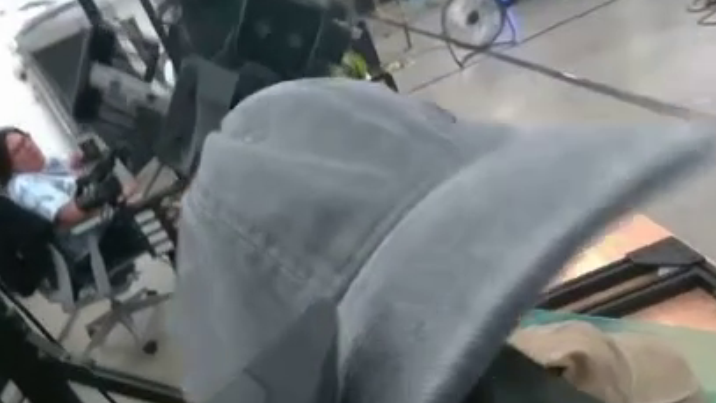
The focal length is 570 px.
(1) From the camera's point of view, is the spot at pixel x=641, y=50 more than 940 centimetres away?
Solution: no
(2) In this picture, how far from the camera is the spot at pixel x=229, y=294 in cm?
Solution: 14.0
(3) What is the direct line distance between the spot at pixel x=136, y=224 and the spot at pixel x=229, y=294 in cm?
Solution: 211.5
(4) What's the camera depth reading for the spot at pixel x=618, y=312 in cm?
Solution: 66.1
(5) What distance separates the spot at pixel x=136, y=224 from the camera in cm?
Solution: 209.7
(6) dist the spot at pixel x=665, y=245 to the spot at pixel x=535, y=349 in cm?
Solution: 39.4
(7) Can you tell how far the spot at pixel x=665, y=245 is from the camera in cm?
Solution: 71.6
